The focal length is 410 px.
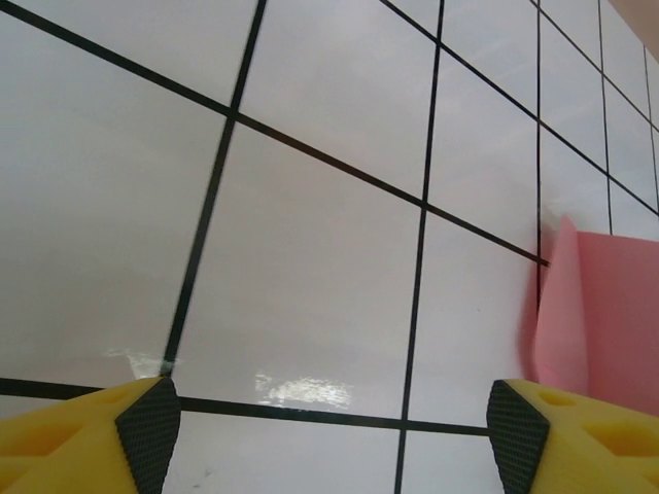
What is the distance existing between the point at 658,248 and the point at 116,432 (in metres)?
0.271

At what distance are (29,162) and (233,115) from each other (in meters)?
0.066

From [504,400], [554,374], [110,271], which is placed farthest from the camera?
[554,374]

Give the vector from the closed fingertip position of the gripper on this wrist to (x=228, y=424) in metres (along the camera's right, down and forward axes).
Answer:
(-0.033, 0.022, 0.036)

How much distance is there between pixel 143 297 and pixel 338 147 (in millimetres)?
98

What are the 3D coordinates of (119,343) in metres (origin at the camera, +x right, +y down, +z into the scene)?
(-0.060, 0.027, 0.117)

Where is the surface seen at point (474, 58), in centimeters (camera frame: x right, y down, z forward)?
(8.8, -11.5, 24.4)

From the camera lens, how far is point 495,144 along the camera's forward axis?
24.2cm

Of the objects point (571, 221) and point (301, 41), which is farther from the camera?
point (571, 221)

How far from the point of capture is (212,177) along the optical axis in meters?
0.141

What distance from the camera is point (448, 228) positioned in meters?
0.205

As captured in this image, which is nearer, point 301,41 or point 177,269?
point 177,269

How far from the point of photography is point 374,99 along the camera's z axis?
191mm

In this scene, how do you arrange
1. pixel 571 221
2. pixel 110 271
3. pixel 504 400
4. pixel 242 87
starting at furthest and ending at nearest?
pixel 571 221 → pixel 242 87 → pixel 110 271 → pixel 504 400

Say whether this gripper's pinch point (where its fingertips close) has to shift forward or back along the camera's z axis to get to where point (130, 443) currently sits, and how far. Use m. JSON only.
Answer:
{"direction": "back", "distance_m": 0.020}

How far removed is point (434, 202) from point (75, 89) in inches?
6.07

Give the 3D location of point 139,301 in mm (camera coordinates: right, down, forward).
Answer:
(-56, 15, 121)

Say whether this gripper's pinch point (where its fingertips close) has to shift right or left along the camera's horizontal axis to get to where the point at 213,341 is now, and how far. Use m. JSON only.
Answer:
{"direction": "left", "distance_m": 0.038}

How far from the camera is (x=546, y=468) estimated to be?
0.230 ft

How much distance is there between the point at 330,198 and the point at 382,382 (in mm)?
79

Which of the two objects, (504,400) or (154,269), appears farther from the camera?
(154,269)

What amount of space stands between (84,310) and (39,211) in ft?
0.098

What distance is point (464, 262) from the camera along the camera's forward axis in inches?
8.19

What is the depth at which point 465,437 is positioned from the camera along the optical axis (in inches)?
7.40

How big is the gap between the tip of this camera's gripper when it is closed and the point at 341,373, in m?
0.064

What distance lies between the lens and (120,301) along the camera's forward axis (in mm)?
119

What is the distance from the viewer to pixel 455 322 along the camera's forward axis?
0.645 ft
